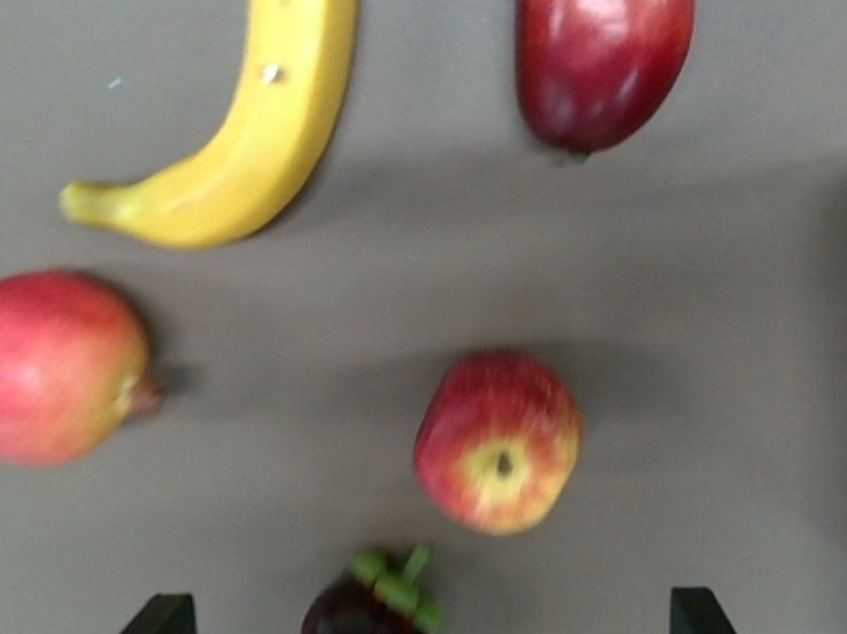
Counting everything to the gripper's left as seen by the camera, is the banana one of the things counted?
yes
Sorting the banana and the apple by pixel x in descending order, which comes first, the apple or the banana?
the apple
